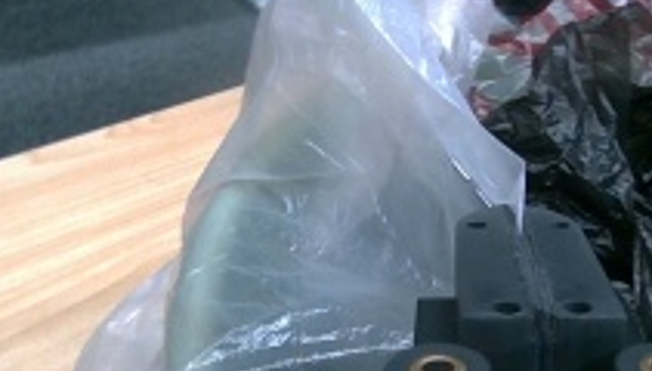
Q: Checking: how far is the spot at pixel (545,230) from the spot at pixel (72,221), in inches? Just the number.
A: 14
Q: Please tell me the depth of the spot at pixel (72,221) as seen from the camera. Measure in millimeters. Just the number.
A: 402
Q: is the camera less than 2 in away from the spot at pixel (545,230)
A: No
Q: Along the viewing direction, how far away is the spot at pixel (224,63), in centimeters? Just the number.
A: 159
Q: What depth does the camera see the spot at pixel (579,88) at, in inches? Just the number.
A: 8
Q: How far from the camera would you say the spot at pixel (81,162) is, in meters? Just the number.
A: 0.44
